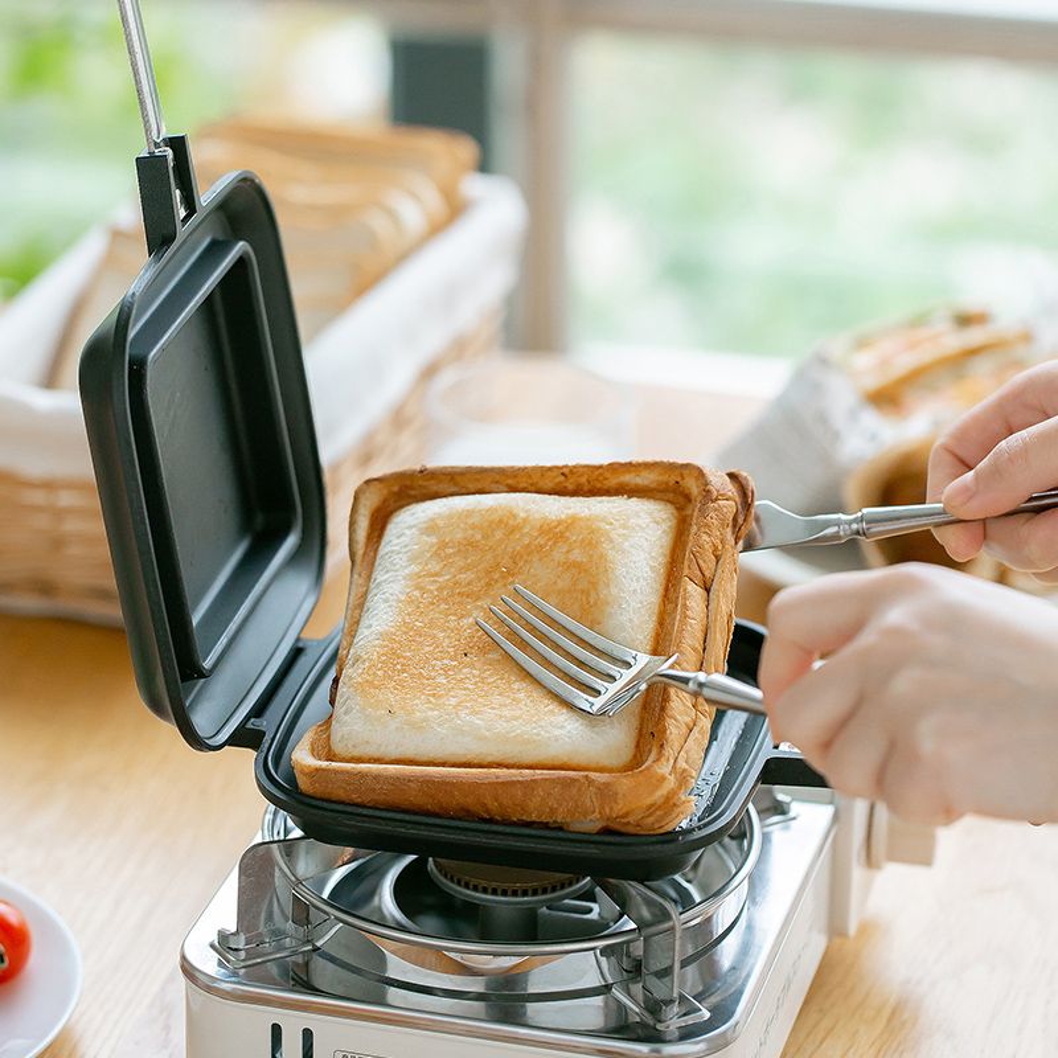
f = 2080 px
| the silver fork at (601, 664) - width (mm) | 20 |
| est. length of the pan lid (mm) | 180 |
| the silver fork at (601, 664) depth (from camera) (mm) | 568 |
